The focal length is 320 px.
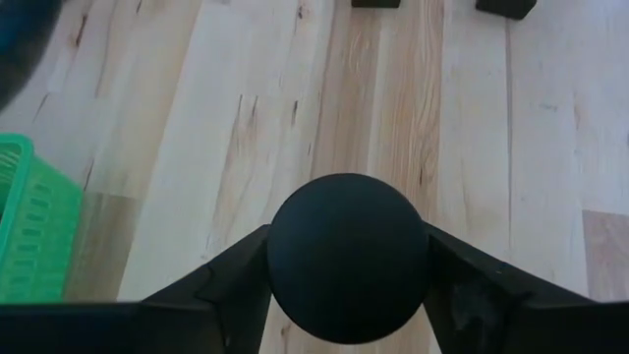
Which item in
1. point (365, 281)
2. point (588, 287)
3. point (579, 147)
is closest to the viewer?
point (365, 281)

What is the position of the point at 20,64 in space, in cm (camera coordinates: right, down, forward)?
(-20.5, -8.0, 21.8)

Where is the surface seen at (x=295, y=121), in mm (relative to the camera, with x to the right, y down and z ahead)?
(-14, -38, 206)

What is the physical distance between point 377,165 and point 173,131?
13.3 centimetres

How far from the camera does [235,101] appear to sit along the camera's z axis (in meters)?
0.21

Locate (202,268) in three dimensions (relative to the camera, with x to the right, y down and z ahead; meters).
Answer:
(-0.025, 0.020, 0.071)

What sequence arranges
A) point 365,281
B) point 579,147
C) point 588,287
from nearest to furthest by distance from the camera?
1. point 365,281
2. point 588,287
3. point 579,147

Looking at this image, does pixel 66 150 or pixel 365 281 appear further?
pixel 66 150

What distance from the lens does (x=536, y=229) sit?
187 mm

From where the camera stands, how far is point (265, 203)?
192 mm

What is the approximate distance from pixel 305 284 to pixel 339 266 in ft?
0.03

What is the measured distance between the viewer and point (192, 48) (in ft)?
0.72

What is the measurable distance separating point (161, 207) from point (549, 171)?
0.789ft

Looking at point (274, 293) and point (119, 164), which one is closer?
point (274, 293)

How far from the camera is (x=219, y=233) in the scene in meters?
0.19

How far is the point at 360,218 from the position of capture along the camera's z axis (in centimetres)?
8.7

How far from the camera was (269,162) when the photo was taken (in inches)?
7.83

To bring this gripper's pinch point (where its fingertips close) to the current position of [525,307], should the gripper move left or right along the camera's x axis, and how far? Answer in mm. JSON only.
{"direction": "right", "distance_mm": 27}

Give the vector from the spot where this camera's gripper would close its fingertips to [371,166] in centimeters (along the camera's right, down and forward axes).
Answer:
(2.4, -2.7, 8.9)

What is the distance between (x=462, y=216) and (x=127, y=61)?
244 mm

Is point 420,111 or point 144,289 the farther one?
point 420,111

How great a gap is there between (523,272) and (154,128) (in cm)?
21.0

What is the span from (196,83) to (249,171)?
7.4 centimetres

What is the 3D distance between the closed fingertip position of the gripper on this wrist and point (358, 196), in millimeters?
26

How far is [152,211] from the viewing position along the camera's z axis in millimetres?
191

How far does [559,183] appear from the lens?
0.19m

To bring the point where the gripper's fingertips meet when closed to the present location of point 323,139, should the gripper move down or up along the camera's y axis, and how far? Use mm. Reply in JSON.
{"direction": "up", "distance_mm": 45}
